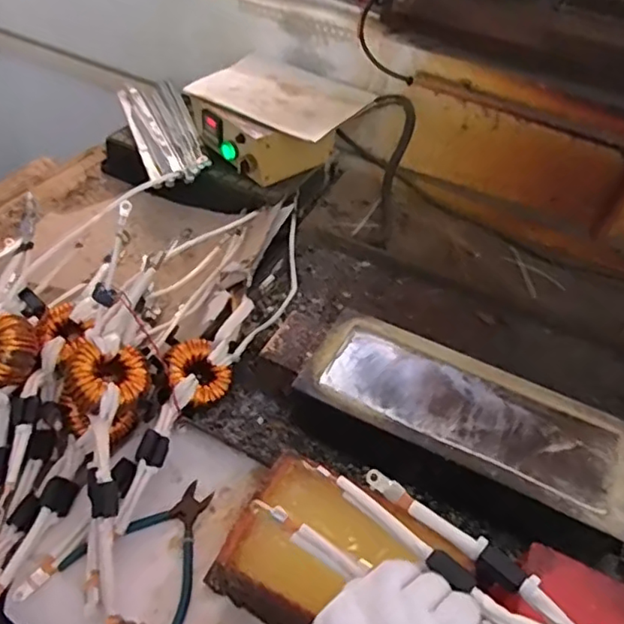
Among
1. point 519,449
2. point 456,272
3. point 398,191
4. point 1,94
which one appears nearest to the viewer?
point 519,449

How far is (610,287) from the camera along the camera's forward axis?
36.72 inches

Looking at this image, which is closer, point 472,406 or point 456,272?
point 472,406

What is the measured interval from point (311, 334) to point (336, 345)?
0.039 metres

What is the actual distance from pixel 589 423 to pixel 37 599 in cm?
55.8

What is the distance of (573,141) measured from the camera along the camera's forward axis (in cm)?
90.6

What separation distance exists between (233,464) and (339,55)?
28.69 inches

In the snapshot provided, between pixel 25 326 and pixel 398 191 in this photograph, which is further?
pixel 398 191

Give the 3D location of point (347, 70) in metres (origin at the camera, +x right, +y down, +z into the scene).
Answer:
(0.061, -0.417, 1.035)

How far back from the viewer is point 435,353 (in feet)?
2.243

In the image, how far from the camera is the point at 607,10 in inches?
32.03

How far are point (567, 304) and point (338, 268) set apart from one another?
352 millimetres

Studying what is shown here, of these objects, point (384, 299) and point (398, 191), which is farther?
point (398, 191)

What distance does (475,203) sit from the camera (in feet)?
3.348

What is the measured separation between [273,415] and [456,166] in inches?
22.48

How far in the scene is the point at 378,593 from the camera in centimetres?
34.8

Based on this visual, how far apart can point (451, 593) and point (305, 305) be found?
0.503 meters

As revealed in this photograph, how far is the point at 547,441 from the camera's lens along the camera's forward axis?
60.1 cm

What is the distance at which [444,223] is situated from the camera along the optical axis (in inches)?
39.84

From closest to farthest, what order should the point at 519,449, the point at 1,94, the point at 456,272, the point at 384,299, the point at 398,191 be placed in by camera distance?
1. the point at 519,449
2. the point at 384,299
3. the point at 456,272
4. the point at 398,191
5. the point at 1,94

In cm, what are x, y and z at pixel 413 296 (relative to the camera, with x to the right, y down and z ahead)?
(14.4, -2.2, 84.8)

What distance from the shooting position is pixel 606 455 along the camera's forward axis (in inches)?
23.44

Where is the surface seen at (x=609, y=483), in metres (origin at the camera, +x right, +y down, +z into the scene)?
(0.288, 0.167, 0.576)
